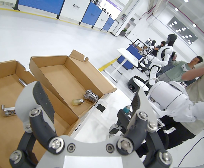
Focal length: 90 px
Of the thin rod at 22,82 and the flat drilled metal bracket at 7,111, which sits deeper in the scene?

thin rod

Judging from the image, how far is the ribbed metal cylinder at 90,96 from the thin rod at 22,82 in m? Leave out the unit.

0.29

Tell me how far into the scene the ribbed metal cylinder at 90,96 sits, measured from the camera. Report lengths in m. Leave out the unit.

0.45

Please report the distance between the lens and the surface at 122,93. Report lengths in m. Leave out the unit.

0.78

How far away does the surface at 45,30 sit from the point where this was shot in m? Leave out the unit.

1.99

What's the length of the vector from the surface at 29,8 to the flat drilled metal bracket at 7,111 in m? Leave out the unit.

3.32

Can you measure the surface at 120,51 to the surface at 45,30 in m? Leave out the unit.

1.84

